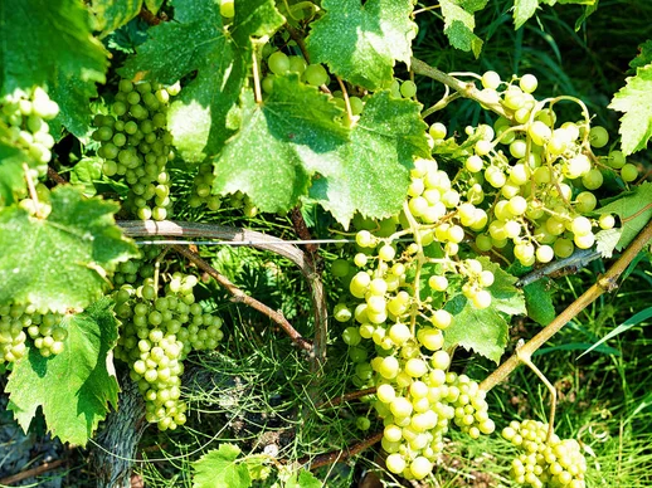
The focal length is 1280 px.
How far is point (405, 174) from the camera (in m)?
0.97
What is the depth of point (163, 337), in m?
1.07
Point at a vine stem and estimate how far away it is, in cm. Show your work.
Location: (256, 243)
Edges: (117, 223), (326, 308)
Apparent size = sqrt((326 - 117)^2 + (308 - 223)^2) = 226 px
Physical size ≈ 18.7 cm
Depth = focal length * physical size / apparent size = 1280 * 18.7 / 226 = 105.9 cm
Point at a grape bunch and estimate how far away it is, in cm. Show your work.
Location: (413, 328)
Edges: (418, 160), (421, 477)
Apparent size = sqrt((421 - 418)^2 + (477 - 160)^2) = 317 px
Physical size ≈ 25.3 cm
Depth = focal length * physical size / apparent size = 1280 * 25.3 / 317 = 102.2 cm
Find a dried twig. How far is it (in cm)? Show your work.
Location: (244, 297)
Edges: (173, 245), (312, 347)
Apparent size = sqrt((312 - 173)^2 + (347 - 245)^2) = 172 px
Physical size ≈ 14.7 cm
Depth = focal length * physical size / apparent size = 1280 * 14.7 / 172 = 109.4 cm
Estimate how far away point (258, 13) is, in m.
0.90
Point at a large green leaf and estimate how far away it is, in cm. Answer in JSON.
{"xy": [54, 253], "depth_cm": 87.2}
